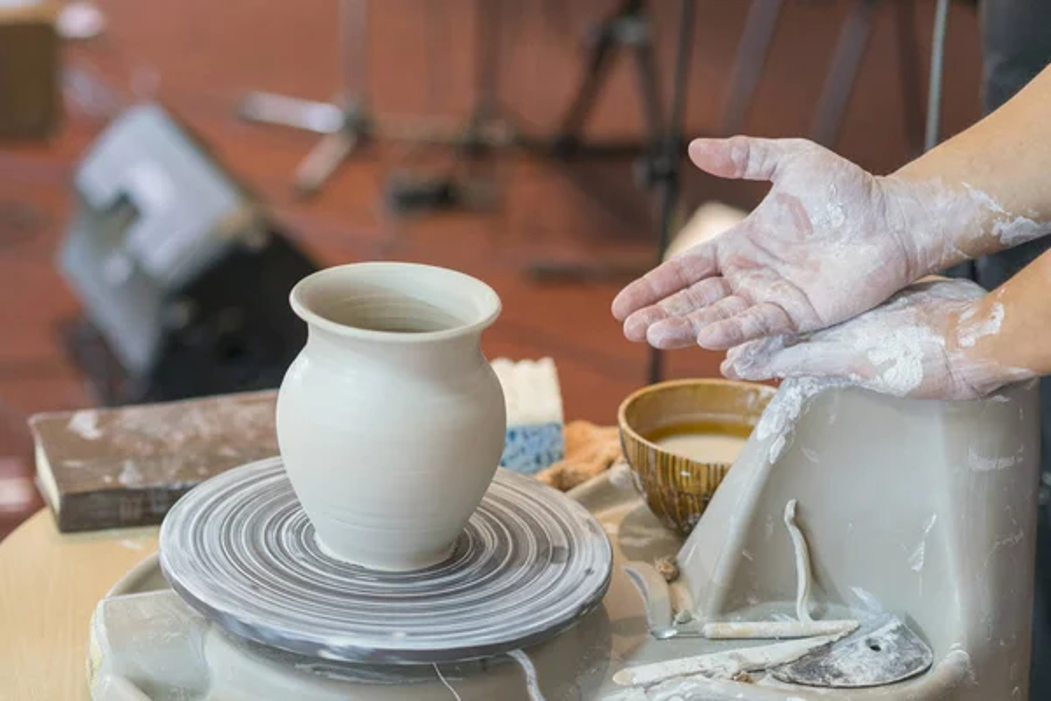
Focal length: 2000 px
The camera depth at the white clay vase is 103 centimeters.
The camera sees the old book at a depth of 129 centimeters.
The distance between the lens and the yellow glazed bowl at (677, 417) is 126 centimeters.
